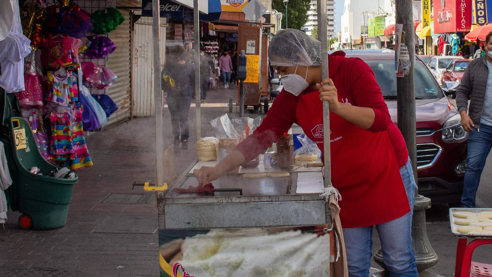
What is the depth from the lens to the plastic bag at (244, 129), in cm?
427.3
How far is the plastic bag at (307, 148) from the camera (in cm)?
369.3
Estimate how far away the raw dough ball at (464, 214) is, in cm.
306.4
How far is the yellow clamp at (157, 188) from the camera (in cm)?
248.0
